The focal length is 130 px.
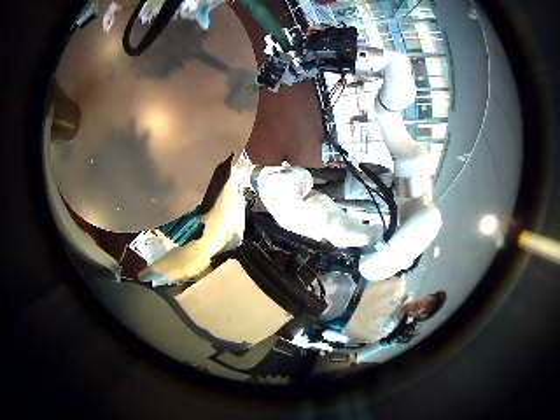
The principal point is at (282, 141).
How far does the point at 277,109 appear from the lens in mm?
1851

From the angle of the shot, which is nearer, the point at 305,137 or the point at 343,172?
the point at 343,172

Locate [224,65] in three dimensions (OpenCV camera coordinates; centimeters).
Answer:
(-20.5, -27.5, 41.1)

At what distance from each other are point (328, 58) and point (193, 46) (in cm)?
41.1

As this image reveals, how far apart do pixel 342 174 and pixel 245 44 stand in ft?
4.585

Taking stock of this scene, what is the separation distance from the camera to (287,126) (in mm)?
2043

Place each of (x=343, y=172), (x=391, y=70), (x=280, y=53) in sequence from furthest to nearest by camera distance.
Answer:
(x=343, y=172) > (x=280, y=53) > (x=391, y=70)

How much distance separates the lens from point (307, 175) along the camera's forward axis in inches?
14.42

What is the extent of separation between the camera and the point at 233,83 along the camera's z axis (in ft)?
1.462

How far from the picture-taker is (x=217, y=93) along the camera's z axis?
0.400 m

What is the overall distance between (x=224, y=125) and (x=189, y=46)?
29.3 centimetres

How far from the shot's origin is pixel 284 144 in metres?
1.964

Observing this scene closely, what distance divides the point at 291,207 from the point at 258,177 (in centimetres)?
17.8

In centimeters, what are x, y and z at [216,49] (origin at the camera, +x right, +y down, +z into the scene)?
(-23.3, -32.7, 37.6)

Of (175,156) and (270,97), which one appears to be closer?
(175,156)

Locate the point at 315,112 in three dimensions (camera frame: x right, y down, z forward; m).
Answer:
(0.762, -0.663, 2.906)

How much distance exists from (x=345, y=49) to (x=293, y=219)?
1.233ft

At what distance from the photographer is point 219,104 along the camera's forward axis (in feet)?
1.332

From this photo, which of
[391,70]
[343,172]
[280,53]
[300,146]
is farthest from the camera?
[300,146]

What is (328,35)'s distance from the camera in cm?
22.1

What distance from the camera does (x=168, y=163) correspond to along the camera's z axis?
28.2cm

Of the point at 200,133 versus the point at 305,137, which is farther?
the point at 305,137

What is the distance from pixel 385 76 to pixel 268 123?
154.7 cm
